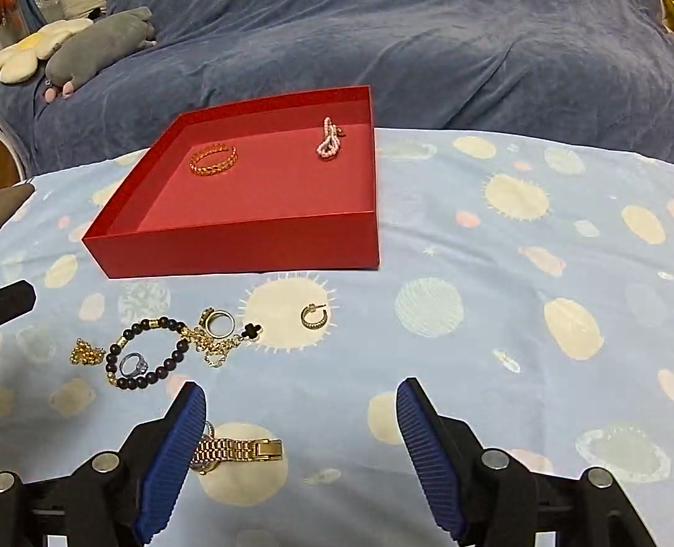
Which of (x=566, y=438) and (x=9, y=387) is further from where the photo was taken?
(x=9, y=387)

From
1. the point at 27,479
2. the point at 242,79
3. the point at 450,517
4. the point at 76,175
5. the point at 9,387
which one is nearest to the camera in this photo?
the point at 450,517

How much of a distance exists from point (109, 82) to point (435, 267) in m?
1.09

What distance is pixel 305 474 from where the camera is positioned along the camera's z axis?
180mm

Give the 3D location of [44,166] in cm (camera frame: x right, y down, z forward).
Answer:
(-96.7, -37.3, 96.9)

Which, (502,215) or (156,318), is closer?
(156,318)

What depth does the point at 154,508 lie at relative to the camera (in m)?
0.06

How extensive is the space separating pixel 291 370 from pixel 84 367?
0.532 ft

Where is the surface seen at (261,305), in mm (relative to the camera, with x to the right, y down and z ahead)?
(-52, 22, 262)

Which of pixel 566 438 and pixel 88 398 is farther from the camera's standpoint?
pixel 88 398

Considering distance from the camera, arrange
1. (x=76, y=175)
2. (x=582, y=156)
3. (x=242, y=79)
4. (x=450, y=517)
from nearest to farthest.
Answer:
(x=450, y=517) < (x=582, y=156) < (x=76, y=175) < (x=242, y=79)

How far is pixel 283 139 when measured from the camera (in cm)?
42.6

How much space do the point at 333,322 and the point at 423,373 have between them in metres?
0.07

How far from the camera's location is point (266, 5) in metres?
0.98

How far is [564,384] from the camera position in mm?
194

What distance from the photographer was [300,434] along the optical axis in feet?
0.65

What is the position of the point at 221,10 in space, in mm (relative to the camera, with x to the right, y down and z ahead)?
(-362, -893, 1021)

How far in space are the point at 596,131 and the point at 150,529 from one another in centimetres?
96.8

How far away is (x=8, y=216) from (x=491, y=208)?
64.9cm

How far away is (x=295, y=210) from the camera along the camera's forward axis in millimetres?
331

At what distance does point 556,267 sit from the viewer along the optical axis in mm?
254

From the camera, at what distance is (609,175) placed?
1.079 ft

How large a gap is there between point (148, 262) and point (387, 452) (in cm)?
22.8
